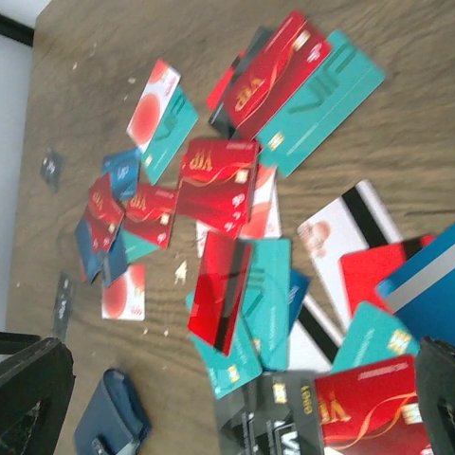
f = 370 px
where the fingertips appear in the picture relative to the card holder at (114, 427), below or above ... above
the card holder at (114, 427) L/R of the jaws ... left
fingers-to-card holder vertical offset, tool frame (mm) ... down: 238
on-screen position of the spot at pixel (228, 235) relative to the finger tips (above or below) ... above
